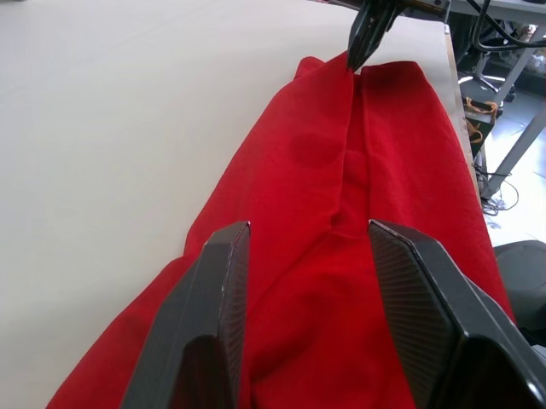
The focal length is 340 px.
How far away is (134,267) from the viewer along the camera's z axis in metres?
0.161

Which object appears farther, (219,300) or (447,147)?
(447,147)

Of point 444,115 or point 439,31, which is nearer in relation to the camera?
point 444,115

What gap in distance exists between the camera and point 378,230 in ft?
0.301

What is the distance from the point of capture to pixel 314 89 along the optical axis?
0.261 metres

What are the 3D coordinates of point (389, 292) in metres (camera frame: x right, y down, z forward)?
(0.029, 0.022, 0.083)

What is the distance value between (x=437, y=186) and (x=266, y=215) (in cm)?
11.1

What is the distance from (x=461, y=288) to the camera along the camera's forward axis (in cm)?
6.3

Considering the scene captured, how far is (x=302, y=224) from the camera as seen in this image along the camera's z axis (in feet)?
0.583

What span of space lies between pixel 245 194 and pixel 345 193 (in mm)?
60

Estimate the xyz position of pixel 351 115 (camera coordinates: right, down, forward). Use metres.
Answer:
(0.061, -0.069, 0.261)

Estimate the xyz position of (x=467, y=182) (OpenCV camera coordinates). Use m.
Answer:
(0.120, -0.013, 0.205)

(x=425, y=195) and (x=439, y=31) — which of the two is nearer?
(x=425, y=195)

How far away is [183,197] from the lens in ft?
0.660

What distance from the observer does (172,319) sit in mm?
61

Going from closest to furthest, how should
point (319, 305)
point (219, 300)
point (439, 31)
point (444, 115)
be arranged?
point (219, 300) < point (319, 305) < point (444, 115) < point (439, 31)

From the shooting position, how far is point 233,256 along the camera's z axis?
7.5 centimetres

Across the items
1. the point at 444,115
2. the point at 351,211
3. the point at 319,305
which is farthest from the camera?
the point at 444,115

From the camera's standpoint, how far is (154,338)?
0.192ft

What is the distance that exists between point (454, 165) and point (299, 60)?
22.7cm

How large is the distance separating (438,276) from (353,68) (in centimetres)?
27.0

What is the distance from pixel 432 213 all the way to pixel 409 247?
0.135 meters

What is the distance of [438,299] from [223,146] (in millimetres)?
203
